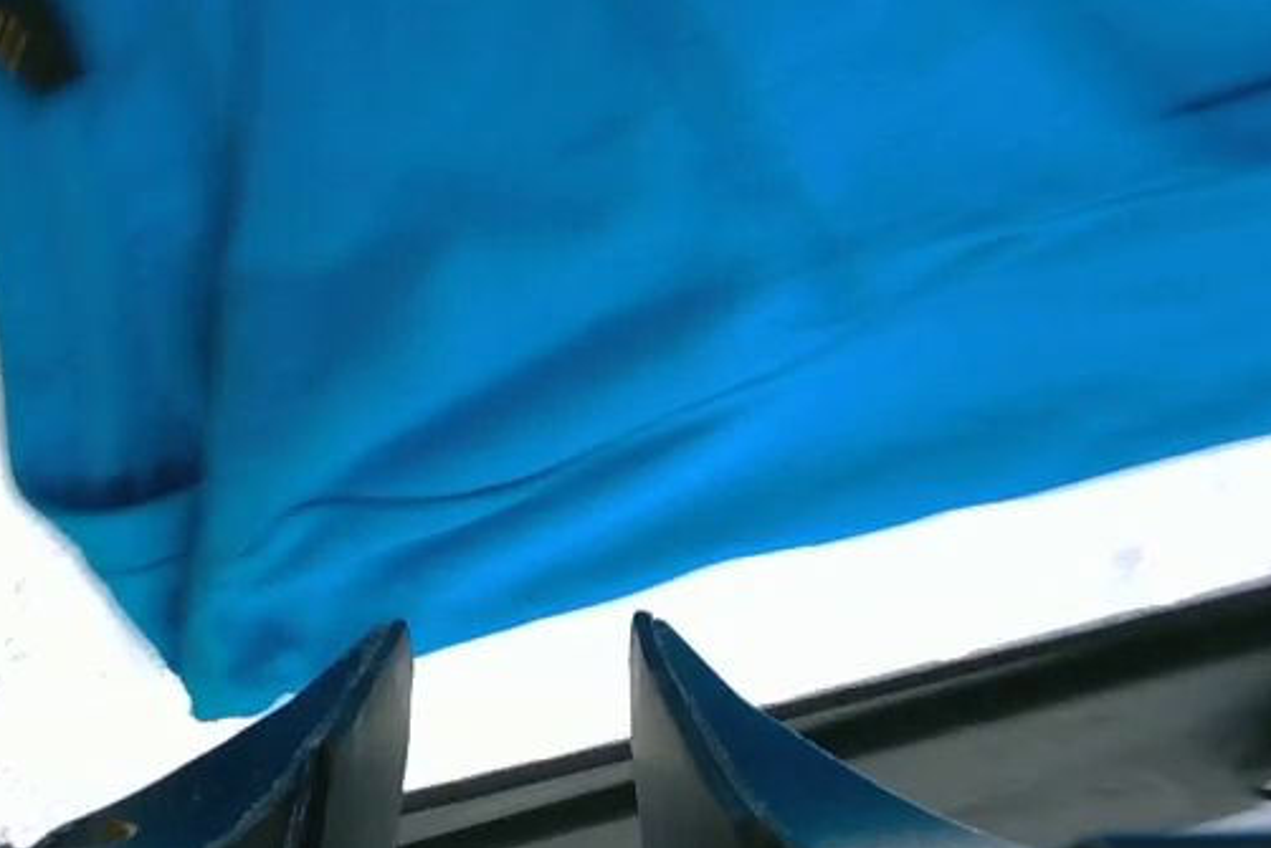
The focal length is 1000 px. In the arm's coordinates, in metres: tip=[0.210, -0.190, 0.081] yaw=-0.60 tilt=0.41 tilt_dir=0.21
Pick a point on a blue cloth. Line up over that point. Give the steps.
Blue cloth: pixel (474, 274)
Where the gripper would land: (426, 445)
Error right in the picture ≈ 0.011 m
Error up in the picture ≈ 0.035 m
Picture right, in the arm's axes = (cos(yaw), sin(yaw)) = (cos(-0.60), sin(-0.60)) = (0.825, -0.565)
Picture up, in the arm's axes = (-sin(yaw), cos(yaw)) = (0.565, 0.825)
Move = error right · picture right + error up · picture up = 0.011 · (0.825, -0.565) + 0.035 · (0.565, 0.825) = (0.029, 0.023) m
New position = tip + move = (0.210, -0.190) + (0.029, 0.023) = (0.239, -0.167) m
Length of the move = √(0.029² + 0.023²) = 0.037 m
Lined up before the move (within 0.02 m)? 0.037 ≥ 0.02, so no
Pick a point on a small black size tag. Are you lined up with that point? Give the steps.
Small black size tag: pixel (13, 21)
Where the gripper would land: (426, 445)
Error right in the picture ≈ -0.056 m
Error up in the picture ≈ 0.080 m
Picture right, in the arm's axes = (cos(yaw), sin(yaw)) = (cos(-0.60), sin(-0.60)) = (0.825, -0.565)
Picture up, in the arm's axes = (-sin(yaw), cos(yaw)) = (0.565, 0.825)
Move = error right · picture right + error up · picture up = -0.056 · (0.825, -0.565) + 0.080 · (0.565, 0.825) = (-0.001, 0.098) m
New position = tip + move = (0.210, -0.190) + (-0.001, 0.098) = (0.209, -0.092) m
Length of the move = √((-0.001)² + 0.098²) = 0.098 m
Lined up (within 0.02 m)? 0.098 ≥ 0.02, so no
